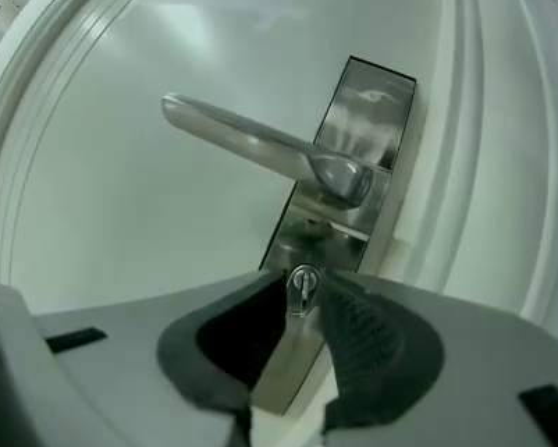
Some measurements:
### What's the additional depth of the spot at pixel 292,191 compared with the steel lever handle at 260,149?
Approx. 0.066 metres

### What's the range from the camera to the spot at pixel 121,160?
Approx. 0.200 metres

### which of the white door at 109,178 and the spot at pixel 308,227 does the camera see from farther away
The white door at 109,178

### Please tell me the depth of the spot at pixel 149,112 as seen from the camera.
Approx. 0.194 metres

